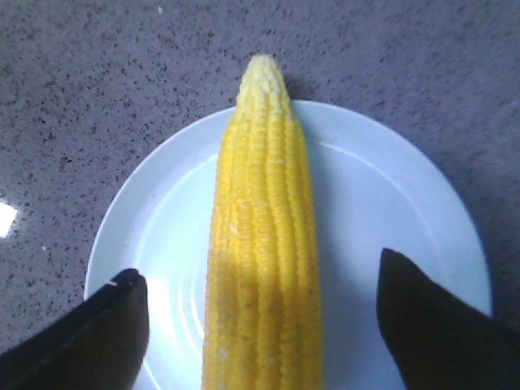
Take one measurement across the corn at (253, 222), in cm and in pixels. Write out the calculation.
True size ≈ 4.4 cm
Edge pixels: (212, 222), (314, 222)
Size in pixels = 314 − 212 = 102 px
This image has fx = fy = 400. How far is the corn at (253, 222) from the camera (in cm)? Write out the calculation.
Distance = focal length × true size / size in pixels = 400 × 4.4 / 102 = 17.3 cm
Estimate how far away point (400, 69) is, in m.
0.214
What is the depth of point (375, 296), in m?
0.193
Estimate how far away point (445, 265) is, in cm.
18.0
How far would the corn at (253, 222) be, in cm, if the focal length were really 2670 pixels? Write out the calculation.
Distance = focal length × true size / size in pixels = 2670 × 4.4 / 102 = 115.2 cm
